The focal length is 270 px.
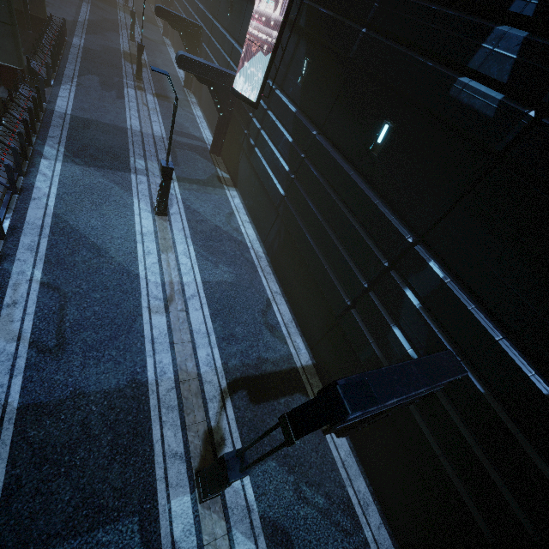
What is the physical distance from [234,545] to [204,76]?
19731 millimetres

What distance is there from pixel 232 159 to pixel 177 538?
17.9m

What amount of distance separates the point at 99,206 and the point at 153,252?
323 cm

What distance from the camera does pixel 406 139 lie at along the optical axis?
7434 mm

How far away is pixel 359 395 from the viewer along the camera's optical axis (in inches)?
139

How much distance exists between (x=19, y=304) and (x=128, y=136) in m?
12.3

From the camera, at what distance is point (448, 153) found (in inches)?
257

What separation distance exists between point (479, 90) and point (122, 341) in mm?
11013

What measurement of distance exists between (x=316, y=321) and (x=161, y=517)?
23.3 ft

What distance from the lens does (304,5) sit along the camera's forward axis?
10930 millimetres

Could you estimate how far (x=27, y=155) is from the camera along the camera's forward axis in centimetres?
1157

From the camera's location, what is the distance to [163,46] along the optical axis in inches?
1277

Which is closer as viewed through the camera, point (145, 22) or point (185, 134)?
point (185, 134)

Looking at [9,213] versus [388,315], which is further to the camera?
[9,213]

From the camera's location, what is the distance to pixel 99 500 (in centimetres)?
594

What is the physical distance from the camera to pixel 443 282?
6.41 m

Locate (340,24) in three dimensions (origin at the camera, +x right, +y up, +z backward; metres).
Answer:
(2.22, 8.44, -9.27)

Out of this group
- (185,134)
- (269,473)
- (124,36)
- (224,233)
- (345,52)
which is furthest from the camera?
(124,36)

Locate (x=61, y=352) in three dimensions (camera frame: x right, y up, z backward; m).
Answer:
(-5.83, -2.12, -7.51)

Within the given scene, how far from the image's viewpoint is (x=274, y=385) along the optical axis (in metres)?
9.34

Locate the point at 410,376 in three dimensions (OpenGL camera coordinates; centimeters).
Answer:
(255, -190, -514)

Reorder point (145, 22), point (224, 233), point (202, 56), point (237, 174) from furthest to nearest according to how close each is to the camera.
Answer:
point (145, 22) → point (202, 56) → point (237, 174) → point (224, 233)

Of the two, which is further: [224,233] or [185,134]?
[185,134]
